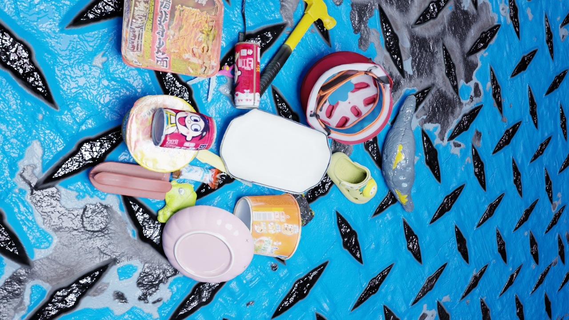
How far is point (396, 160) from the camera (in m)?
1.120
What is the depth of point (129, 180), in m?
0.737
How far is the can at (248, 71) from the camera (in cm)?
85.9
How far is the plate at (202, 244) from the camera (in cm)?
83.0
